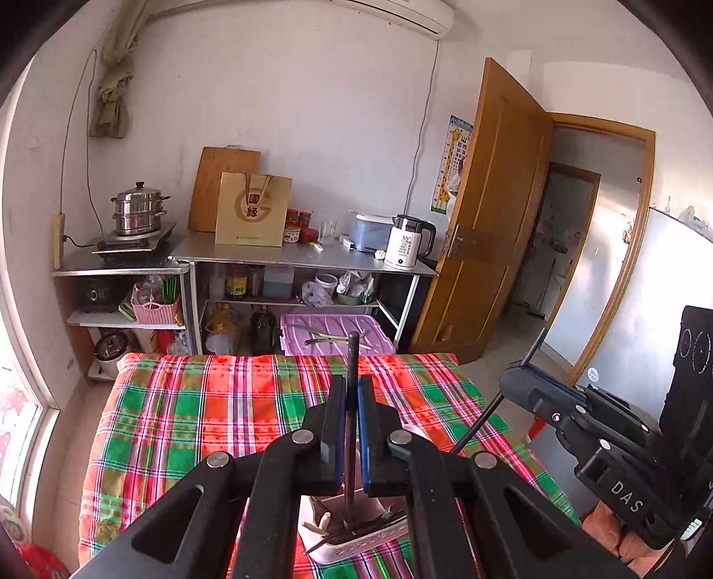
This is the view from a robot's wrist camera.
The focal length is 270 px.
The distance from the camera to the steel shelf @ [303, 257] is 1.14 m.
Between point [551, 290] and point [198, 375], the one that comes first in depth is point [198, 375].
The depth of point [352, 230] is 1.42 m.
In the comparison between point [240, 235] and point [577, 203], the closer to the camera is point [240, 235].
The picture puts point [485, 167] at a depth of 1.12 m.
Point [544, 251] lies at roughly 3.03 m from the camera.
